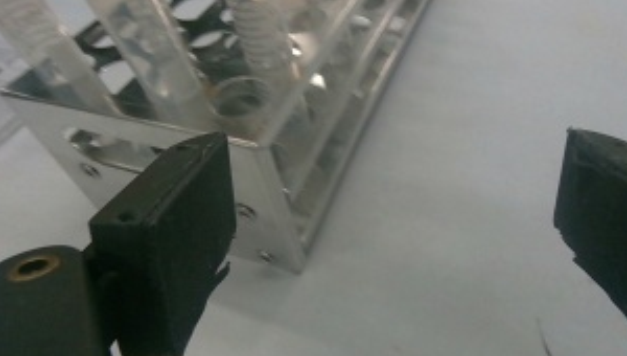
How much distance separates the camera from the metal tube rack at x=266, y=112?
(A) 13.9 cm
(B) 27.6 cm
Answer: (A)
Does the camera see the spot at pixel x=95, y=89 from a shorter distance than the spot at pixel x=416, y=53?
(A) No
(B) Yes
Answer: (B)
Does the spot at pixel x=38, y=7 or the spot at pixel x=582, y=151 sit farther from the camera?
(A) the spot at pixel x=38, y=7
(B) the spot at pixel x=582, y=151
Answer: (A)
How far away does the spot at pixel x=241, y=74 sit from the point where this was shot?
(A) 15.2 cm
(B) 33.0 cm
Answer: (A)
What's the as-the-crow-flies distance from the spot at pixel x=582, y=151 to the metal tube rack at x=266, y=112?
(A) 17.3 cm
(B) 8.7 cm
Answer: (B)
